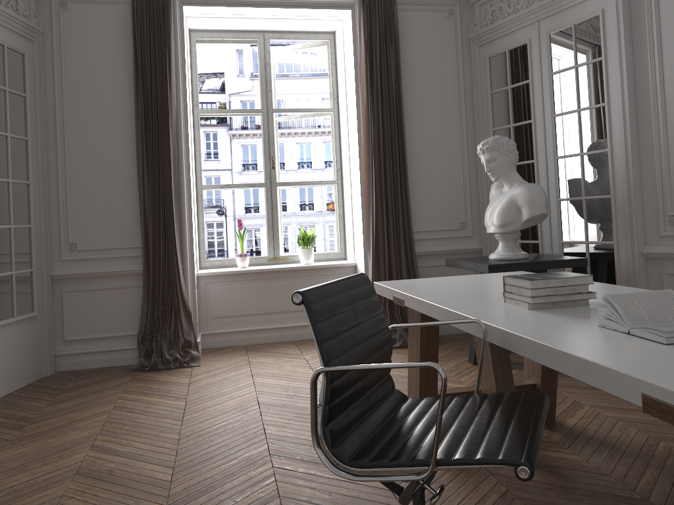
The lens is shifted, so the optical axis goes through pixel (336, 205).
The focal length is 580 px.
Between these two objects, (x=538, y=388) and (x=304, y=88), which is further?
(x=304, y=88)

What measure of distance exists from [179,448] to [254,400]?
2.52 feet

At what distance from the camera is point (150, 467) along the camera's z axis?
2689 millimetres

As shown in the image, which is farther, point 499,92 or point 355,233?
point 355,233

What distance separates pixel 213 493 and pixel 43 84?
3.71 metres

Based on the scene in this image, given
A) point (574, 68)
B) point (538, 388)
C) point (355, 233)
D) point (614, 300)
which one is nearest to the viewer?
point (614, 300)

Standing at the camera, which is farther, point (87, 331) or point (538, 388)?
point (87, 331)

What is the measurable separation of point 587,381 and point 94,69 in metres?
4.60

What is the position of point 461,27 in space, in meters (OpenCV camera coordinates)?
(1.17, -1.68, 5.49)

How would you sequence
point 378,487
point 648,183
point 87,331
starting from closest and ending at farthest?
point 378,487
point 648,183
point 87,331

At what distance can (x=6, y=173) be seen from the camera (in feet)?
13.7

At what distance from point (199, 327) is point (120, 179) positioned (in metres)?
1.49

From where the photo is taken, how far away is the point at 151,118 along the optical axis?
482cm

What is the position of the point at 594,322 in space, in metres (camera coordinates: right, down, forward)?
(0.79, 0.36, 1.77)

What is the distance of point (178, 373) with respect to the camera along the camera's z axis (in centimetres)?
442

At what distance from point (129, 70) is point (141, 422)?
2904 mm

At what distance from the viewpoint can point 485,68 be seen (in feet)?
17.3

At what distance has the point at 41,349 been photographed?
177 inches

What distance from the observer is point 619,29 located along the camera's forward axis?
4047 millimetres

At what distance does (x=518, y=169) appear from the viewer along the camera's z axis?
4967mm

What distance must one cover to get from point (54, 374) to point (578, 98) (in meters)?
4.57

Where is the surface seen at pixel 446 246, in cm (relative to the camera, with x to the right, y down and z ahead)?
(101, 38, 537)

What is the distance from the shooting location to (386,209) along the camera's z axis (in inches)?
204
